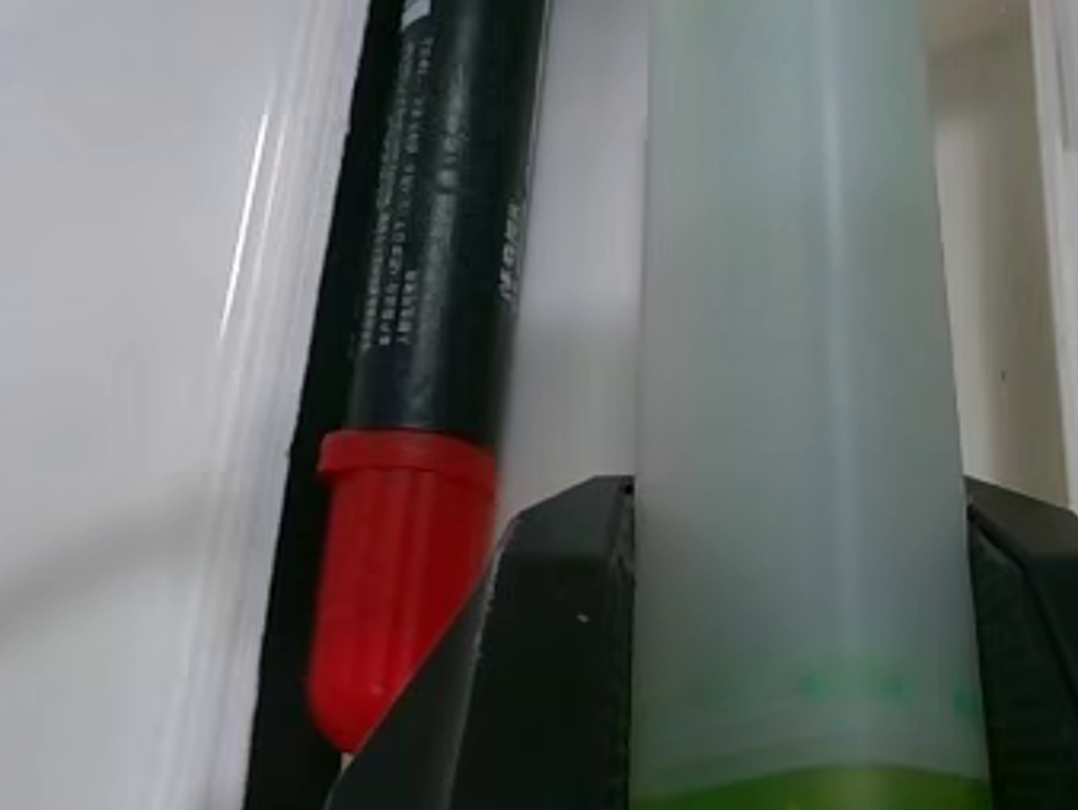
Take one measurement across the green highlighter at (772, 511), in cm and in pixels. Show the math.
Actual size ≈ 2.3 cm
Edges: (636, 511), (964, 511)
Apparent size = 964 − 636 = 328 px
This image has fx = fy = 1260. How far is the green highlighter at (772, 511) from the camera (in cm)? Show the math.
Depth = focal length × actual size / apparent size = 1260 × 2.3 / 328 = 8.8 cm
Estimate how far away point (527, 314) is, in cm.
15.6
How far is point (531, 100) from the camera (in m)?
0.16
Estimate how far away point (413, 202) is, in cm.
14.4
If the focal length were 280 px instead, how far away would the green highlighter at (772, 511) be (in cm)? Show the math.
Depth = focal length × actual size / apparent size = 280 × 2.3 / 328 = 2.0 cm
